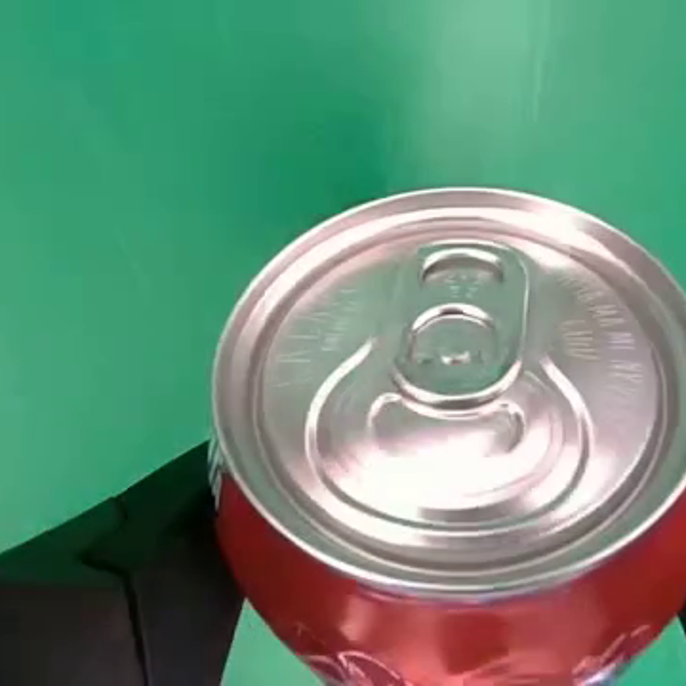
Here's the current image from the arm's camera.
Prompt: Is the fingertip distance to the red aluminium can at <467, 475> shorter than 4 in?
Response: Yes.

